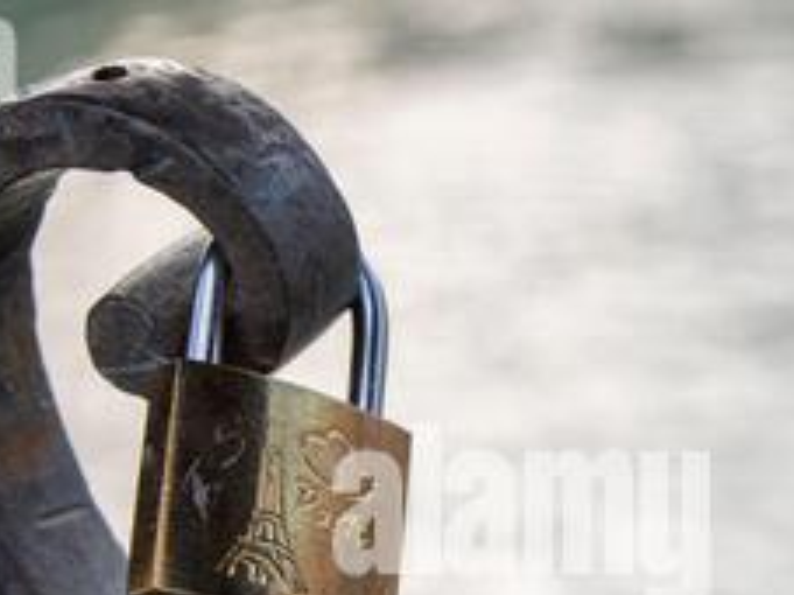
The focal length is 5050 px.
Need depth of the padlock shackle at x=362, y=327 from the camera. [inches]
around 29.5 in
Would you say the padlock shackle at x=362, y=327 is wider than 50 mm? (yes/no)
no
